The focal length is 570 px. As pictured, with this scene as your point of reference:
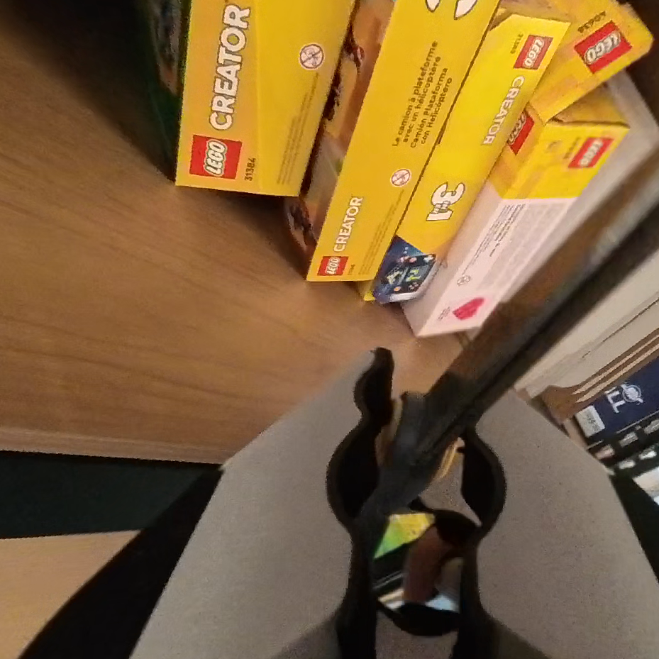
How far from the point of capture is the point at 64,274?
0.20 m

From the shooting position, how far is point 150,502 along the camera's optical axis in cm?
20.8

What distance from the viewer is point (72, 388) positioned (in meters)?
0.17

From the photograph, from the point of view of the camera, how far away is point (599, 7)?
11.18 inches

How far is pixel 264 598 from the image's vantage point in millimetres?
72

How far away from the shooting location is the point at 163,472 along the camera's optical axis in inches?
7.62

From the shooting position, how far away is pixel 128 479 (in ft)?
0.62

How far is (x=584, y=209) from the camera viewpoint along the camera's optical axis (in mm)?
366

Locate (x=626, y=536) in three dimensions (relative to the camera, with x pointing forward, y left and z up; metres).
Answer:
(0.073, -0.043, -0.030)

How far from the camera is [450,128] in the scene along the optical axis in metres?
0.29
